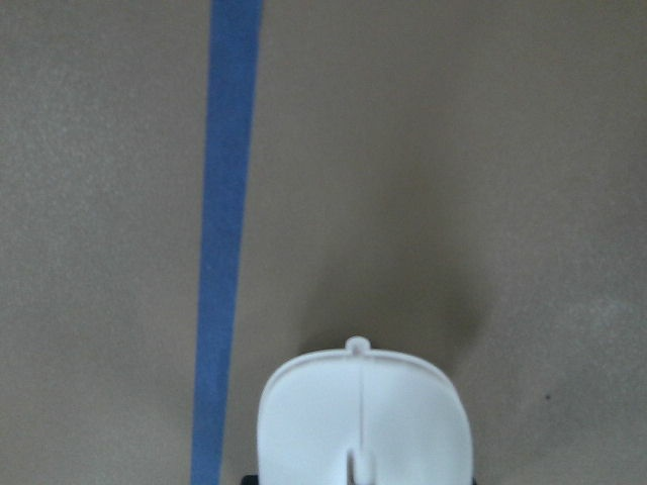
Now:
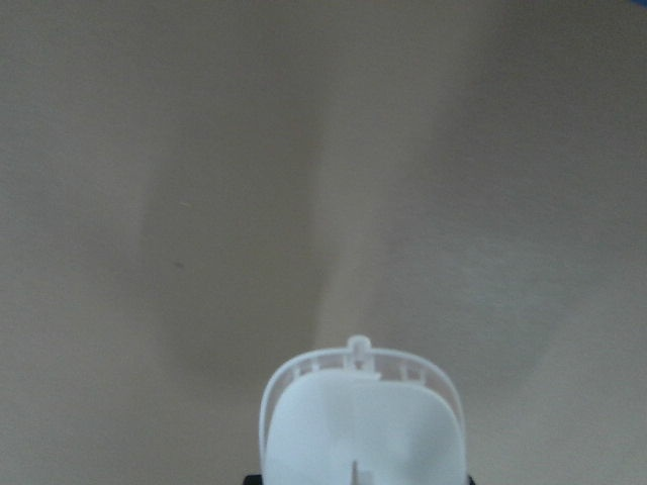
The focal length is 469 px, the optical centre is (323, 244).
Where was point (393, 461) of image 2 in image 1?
moved
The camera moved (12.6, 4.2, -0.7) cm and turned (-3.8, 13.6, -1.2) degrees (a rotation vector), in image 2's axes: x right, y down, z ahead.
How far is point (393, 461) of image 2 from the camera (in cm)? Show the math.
Same point in image 1: it moved, so can't triangulate
Estimated depth ≈ 16.5 cm
